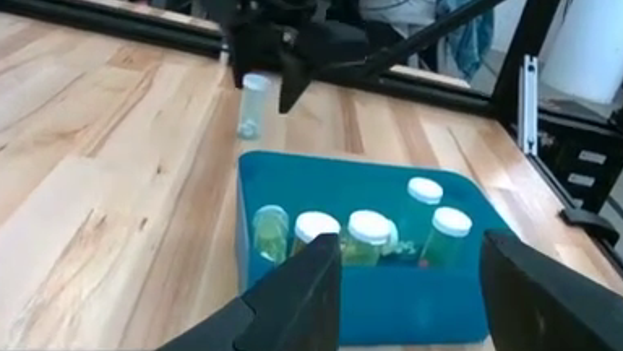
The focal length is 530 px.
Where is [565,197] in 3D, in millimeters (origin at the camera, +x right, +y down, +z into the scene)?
(304, 26, 599)

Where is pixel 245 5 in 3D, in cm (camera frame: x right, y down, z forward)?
(-5.4, -14.2, 44.5)

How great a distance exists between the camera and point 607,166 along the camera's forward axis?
2.763 ft

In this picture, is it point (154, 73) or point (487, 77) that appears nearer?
point (154, 73)

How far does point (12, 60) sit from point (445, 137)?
522 mm

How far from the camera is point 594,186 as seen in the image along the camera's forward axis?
858mm

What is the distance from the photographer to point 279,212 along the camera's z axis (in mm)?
400

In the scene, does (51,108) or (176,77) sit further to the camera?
(176,77)

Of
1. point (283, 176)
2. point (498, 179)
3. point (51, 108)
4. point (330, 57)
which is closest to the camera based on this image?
point (283, 176)

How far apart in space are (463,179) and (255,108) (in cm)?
23.3

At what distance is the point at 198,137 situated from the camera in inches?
21.48

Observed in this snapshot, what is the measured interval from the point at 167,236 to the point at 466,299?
0.712ft

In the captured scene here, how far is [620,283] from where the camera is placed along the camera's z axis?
1.520ft

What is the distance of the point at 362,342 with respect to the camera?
0.336m

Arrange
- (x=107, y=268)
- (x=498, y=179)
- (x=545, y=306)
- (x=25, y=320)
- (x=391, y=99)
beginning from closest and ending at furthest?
(x=545, y=306), (x=25, y=320), (x=107, y=268), (x=498, y=179), (x=391, y=99)

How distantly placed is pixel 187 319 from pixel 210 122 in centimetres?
28.7

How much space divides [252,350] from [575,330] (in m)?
0.040

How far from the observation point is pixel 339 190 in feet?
1.344

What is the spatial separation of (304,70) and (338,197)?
0.140 metres

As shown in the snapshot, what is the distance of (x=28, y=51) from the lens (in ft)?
2.116

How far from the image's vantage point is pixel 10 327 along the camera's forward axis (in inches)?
11.99

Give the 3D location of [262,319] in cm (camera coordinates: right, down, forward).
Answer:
(-0.6, 1.9, 7.0)

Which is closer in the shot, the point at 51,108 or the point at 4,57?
the point at 51,108
